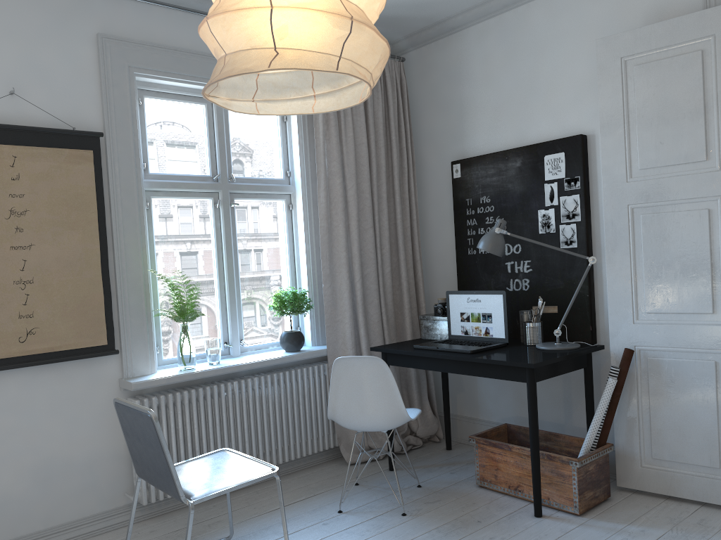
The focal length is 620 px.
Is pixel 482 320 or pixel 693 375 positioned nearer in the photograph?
pixel 693 375

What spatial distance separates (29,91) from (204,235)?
117cm

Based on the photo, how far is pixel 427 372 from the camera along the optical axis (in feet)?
14.2

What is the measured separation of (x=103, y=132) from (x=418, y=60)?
2230mm

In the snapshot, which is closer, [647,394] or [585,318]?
[647,394]

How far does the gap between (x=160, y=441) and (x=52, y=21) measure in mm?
2179

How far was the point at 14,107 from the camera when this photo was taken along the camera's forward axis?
2.95m

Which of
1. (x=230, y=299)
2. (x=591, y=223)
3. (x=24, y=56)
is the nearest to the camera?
(x=24, y=56)

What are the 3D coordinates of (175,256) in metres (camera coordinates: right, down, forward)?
(-1.06, -0.14, 3.59)

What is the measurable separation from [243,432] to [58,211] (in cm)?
155

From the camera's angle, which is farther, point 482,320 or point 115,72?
point 482,320

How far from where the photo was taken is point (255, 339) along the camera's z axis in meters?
3.93

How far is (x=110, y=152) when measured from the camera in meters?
3.22

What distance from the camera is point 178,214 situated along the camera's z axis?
3.61 meters

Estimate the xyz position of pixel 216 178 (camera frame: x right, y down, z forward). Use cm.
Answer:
(-85, -61, 369)

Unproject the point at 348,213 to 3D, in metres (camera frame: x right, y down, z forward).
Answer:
(-0.07, -0.43, 3.95)

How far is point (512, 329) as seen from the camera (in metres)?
3.86

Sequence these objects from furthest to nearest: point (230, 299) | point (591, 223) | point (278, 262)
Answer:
point (278, 262) > point (230, 299) > point (591, 223)

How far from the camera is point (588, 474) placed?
9.98 ft

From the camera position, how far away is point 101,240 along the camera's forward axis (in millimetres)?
3163

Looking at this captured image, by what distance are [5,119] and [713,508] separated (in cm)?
383

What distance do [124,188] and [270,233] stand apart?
3.30 feet

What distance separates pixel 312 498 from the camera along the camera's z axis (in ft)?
11.2
